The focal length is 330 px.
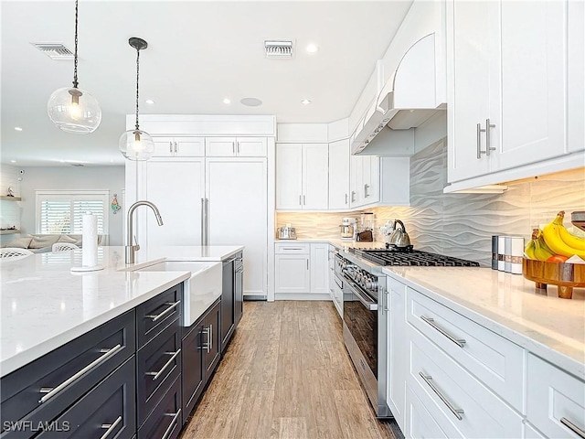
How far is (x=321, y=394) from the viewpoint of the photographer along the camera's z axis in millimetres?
2219

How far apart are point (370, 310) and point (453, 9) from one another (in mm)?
1649

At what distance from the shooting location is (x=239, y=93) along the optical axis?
4.09 m

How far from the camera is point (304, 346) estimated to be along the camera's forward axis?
310 centimetres

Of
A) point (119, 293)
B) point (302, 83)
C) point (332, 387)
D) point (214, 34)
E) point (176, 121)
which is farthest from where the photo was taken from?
point (176, 121)

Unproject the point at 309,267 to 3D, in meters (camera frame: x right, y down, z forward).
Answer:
(0.25, 0.72, 4.96)

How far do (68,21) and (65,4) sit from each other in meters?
0.23

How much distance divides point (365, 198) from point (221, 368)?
257 cm

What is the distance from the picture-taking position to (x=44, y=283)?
137 centimetres

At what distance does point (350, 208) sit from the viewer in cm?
499

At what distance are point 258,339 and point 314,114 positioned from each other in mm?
3223

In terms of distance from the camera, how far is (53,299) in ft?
3.65

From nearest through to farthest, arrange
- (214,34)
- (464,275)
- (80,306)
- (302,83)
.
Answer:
(80,306), (464,275), (214,34), (302,83)

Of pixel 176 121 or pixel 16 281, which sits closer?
pixel 16 281

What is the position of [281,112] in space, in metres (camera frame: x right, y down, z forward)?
(-0.15, -1.55, 4.76)

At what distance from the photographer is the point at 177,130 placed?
4.94 meters

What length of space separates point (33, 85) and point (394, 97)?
4.25 m

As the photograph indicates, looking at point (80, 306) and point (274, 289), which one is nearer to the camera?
point (80, 306)

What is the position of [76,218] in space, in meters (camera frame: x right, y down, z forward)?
(-6.26, -0.04, 9.55)

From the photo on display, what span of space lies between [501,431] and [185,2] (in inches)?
115

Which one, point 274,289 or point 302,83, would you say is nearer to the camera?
point 302,83

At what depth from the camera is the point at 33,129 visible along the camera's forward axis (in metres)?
5.71

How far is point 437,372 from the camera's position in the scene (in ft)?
4.08
